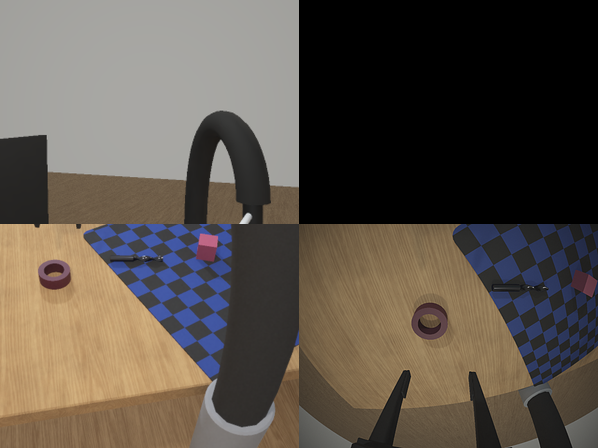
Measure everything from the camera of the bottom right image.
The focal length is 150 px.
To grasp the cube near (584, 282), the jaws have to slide right.
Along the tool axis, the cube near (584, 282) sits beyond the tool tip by 9cm.
